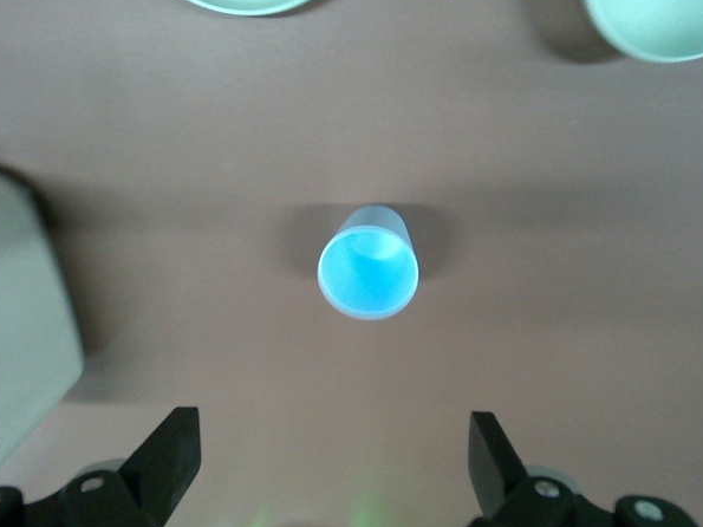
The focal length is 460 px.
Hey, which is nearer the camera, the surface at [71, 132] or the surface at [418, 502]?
The surface at [71, 132].
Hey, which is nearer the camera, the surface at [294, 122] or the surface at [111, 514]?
The surface at [111, 514].
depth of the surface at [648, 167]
36.7 centimetres.
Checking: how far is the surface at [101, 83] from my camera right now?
37.7 centimetres.
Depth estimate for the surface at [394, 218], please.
37.6 centimetres.
